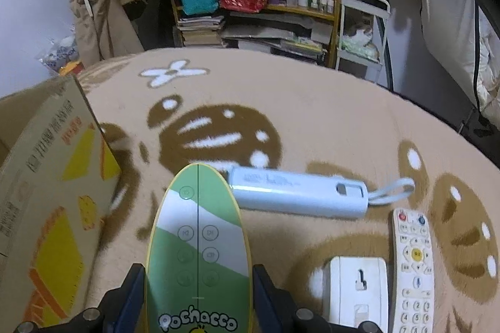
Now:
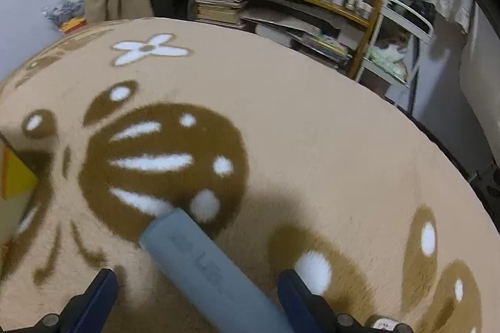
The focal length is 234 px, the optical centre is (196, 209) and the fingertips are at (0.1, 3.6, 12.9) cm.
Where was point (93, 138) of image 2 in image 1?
[162, 134]
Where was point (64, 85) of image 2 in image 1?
[113, 106]
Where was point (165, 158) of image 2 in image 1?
[222, 137]
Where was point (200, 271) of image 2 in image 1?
[273, 184]
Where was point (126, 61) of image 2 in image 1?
[160, 83]
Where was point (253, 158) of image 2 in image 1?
[278, 128]
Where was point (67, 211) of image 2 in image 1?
[157, 182]
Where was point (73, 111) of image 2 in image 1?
[134, 120]
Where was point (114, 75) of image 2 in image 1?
[156, 93]
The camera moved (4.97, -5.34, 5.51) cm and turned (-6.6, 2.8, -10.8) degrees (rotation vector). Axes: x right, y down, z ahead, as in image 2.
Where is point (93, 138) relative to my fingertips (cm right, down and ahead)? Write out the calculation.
Same point in image 1: (162, 134)
Lens distortion: too large to triangulate
Estimated depth ~ 15.9 cm
Right of the camera ~ -7.8 cm
Down from the camera ~ -5.4 cm
Offset = (right, down, depth) - fingertips = (-7.8, -5.4, 15.9) - (0.1, 3.6, 12.9) = (-7.9, -9.0, 3.0) cm
If I closed now, would that point be between the fingertips? no
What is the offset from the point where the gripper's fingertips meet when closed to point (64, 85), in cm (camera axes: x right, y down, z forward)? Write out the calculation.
Same point in image 1: (113, 106)
Lens distortion: too large to triangulate
Estimated depth ~ 19.7 cm
Right of the camera ~ -14.4 cm
Down from the camera ~ -13.5 cm
Offset = (right, down, depth) - fingertips = (-14.4, -13.5, 19.7) - (0.1, 3.6, 12.9) = (-14.5, -17.1, 6.8) cm
If I closed now, would that point be between the fingertips? no
